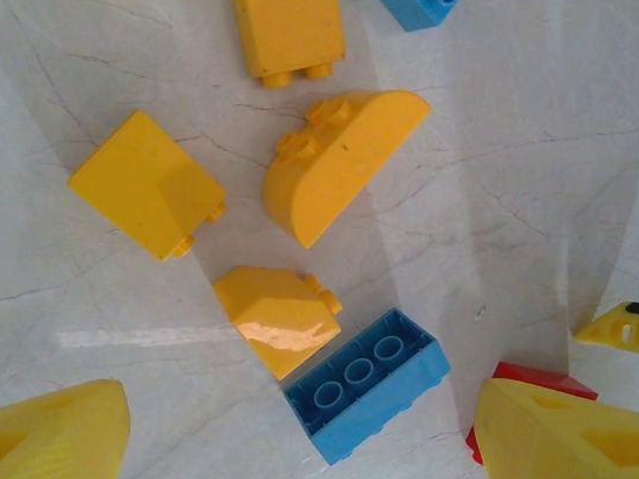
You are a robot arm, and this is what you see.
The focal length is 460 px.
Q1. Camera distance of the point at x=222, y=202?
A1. The point at x=222, y=202 lies at roughly 15.7 cm from the camera.

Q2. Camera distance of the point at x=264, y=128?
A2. The point at x=264, y=128 lies at roughly 16.6 cm from the camera.

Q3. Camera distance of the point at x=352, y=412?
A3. The point at x=352, y=412 lies at roughly 18.0 cm from the camera.

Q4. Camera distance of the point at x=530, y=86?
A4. The point at x=530, y=86 lies at roughly 21.0 cm from the camera.

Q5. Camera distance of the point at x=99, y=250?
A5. The point at x=99, y=250 lies at roughly 15.4 cm from the camera.

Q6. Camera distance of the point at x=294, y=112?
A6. The point at x=294, y=112 lies at roughly 16.9 cm from the camera.

